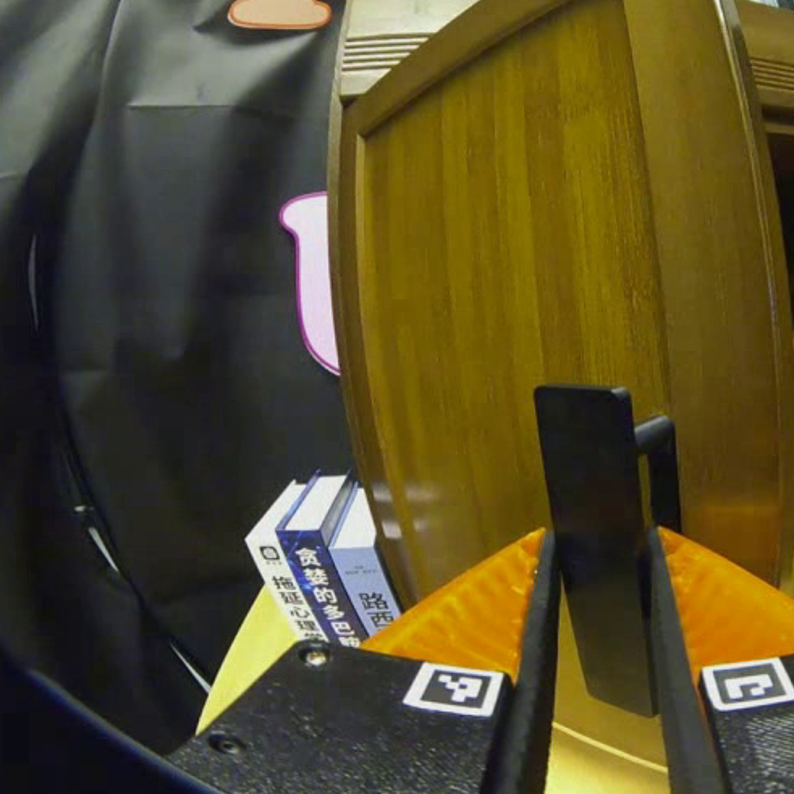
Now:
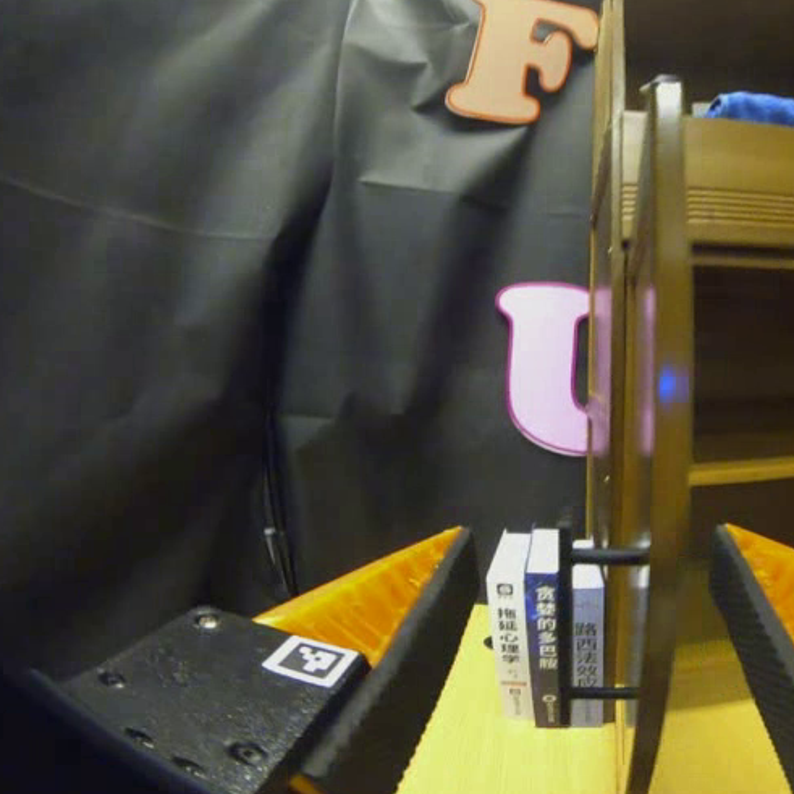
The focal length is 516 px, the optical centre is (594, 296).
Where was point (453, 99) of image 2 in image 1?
[237, 13]
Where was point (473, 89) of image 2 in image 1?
[258, 1]
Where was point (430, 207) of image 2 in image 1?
[203, 124]
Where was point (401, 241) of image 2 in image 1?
[171, 164]
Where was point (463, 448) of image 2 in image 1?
[257, 388]
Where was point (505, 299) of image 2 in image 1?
[288, 215]
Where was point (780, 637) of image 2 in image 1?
on the gripper
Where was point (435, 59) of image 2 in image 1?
out of view
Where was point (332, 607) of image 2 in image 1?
on the gripper
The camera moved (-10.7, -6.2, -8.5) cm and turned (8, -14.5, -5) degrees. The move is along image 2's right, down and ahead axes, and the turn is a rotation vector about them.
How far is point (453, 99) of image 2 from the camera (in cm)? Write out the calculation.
In image 1: (237, 13)
Lens distortion: too large to triangulate
Depth ≈ 75.8 cm
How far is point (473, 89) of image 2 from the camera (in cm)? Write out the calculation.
In image 1: (258, 1)
Lens distortion: too large to triangulate
Depth ≈ 77.3 cm
